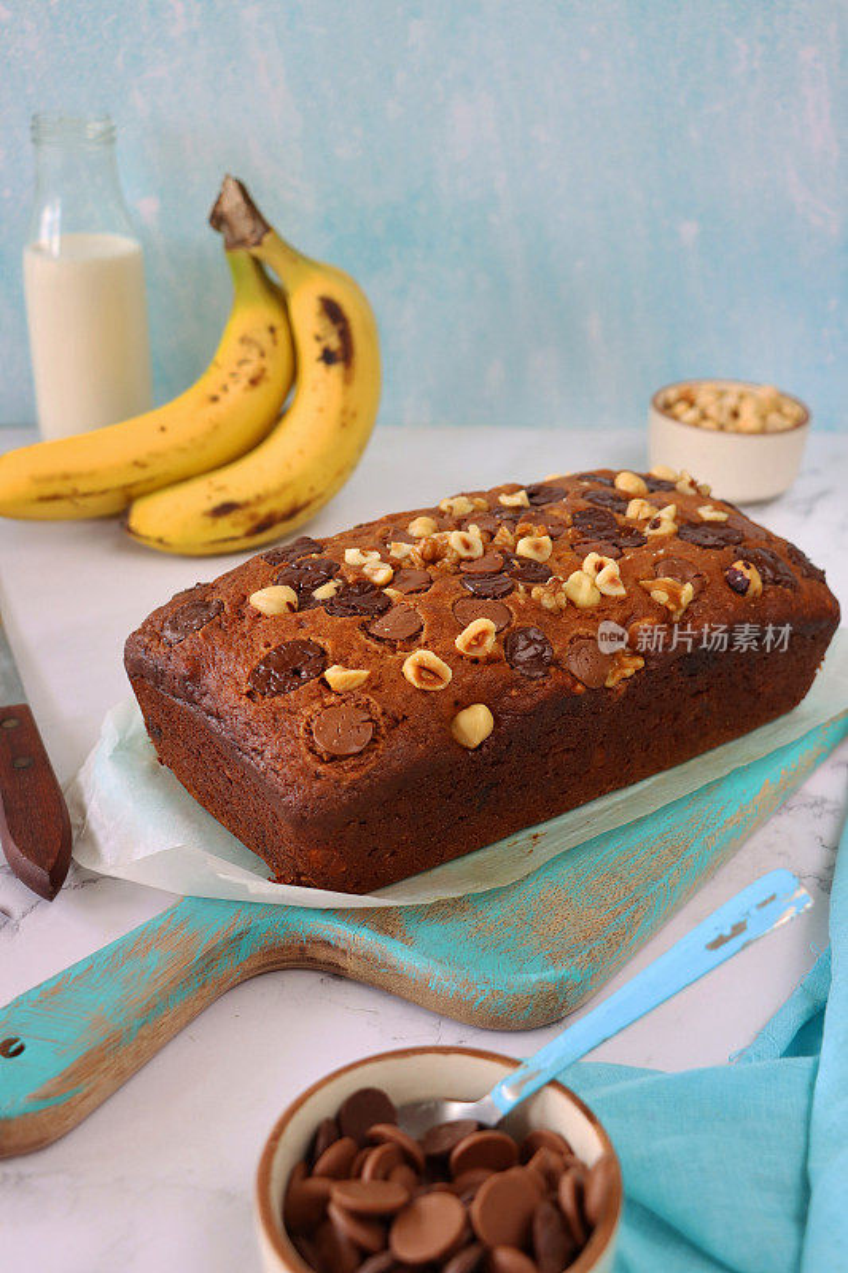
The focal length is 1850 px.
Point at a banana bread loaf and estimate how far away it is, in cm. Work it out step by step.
Location: (474, 665)
Opposite edges: (155, 742), (823, 584)
Size in the image = sqrt((823 - 155)^2 + (742 - 584)^2) = 686 px
Physical size ≈ 23.0 cm
Distance = focal length * physical size / size in the image = 1850 * 23.0 / 686 = 62.0 cm
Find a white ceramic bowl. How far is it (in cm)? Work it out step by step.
Location: (727, 451)
Opposite edges: (649, 430), (797, 468)
Size in the image = sqrt((797 - 649)^2 + (468 - 430)^2) = 153 px
Physical size ≈ 6.9 cm
Distance = focal length * physical size / size in the image = 1850 * 6.9 / 153 = 83.4 cm
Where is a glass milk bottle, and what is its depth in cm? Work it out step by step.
Location: (85, 284)
Opposite edges: (72, 118), (94, 427)
Size in the image = sqrt((94 - 72)^2 + (427 - 118)^2) = 310 px
Physical size ≈ 13.7 cm
Distance = focal length * physical size / size in the image = 1850 * 13.7 / 310 = 81.8 cm
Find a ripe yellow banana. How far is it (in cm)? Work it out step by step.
Location: (301, 428)
Opposite edges: (234, 549), (330, 266)
Size in the image = sqrt((330 - 234)^2 + (549 - 266)^2) = 299 px
Physical size ≈ 12.9 cm
Distance = focal length * physical size / size in the image = 1850 * 12.9 / 299 = 79.8 cm
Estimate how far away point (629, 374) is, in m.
0.94
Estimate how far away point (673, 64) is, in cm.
84.6
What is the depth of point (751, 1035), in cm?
55.7
